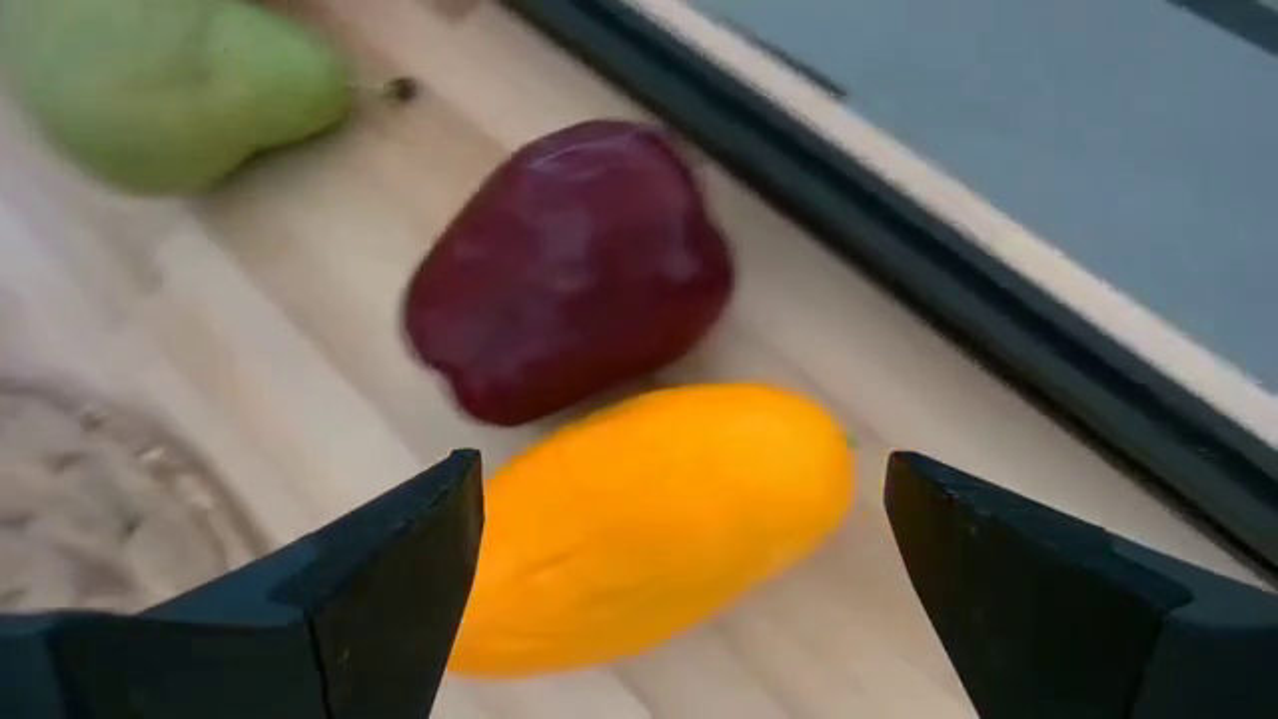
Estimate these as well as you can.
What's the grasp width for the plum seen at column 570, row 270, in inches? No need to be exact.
3 inches
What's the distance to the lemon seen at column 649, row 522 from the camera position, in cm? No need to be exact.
13 centimetres
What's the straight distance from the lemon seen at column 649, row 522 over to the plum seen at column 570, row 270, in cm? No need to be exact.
6 centimetres
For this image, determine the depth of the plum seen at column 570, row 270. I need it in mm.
142 millimetres
